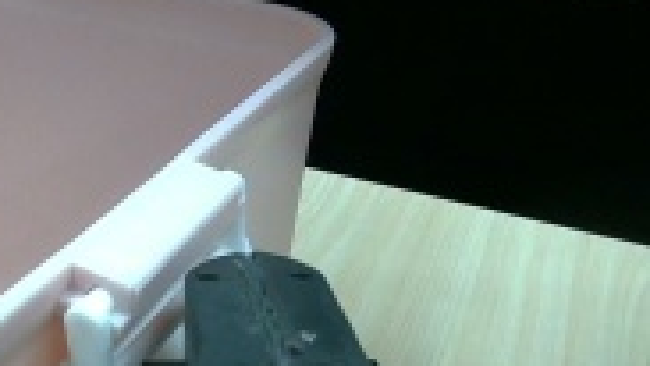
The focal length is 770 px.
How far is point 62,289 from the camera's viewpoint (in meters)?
0.075

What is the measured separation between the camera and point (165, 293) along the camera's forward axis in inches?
3.31

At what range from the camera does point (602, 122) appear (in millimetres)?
875

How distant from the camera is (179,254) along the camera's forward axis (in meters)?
0.085

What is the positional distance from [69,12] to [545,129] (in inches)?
29.32

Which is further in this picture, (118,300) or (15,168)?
(15,168)

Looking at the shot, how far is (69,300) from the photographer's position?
76mm

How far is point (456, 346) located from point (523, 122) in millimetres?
635

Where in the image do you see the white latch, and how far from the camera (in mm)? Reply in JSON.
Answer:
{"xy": [154, 257], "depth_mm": 81}

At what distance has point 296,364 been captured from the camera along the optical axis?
0.076m

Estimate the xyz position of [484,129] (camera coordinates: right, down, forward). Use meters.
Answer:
(0.171, -0.056, 0.911)

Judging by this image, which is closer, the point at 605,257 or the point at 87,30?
the point at 87,30

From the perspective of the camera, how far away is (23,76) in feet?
0.746

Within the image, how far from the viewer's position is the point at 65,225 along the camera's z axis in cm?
24.9

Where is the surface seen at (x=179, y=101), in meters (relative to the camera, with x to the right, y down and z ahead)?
(-0.041, -0.022, 0.213)

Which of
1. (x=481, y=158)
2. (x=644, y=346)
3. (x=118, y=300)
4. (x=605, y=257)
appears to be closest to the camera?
(x=118, y=300)

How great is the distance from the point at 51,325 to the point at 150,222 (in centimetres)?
1.7

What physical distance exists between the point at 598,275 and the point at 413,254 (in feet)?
0.258
